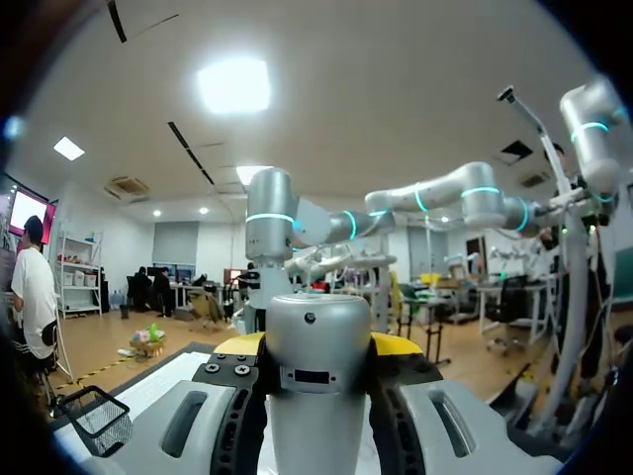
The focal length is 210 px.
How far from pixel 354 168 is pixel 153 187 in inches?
146.54

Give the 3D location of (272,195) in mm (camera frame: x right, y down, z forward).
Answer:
(-95, -96, 391)

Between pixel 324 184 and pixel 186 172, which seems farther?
pixel 324 184

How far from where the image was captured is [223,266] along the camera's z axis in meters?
4.58

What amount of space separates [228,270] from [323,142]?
3.48 meters

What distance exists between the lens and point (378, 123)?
2002 mm

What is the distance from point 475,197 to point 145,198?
5.22 meters

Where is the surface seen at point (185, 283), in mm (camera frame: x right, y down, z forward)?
(-3312, 941, 4265)

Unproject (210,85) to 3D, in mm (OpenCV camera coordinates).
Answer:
(-968, -1384, 1229)

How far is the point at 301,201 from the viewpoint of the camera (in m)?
0.45

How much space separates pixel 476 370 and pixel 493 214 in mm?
1932

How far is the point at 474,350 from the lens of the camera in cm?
180.8

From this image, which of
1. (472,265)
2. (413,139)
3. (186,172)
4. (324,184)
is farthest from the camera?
(472,265)

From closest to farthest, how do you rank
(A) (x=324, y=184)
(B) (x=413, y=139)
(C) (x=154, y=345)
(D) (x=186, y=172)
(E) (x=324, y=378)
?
(E) (x=324, y=378) < (C) (x=154, y=345) < (B) (x=413, y=139) < (D) (x=186, y=172) < (A) (x=324, y=184)

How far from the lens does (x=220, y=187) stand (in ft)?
11.29

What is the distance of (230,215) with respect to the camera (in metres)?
4.72

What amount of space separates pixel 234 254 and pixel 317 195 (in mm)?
2409

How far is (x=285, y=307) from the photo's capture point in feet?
0.25

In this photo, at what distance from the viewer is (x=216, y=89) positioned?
4.244 ft

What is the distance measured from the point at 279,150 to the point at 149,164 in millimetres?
2107

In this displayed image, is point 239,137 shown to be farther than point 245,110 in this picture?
Yes

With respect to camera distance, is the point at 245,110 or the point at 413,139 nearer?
the point at 245,110

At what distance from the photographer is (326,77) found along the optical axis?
1.40 m
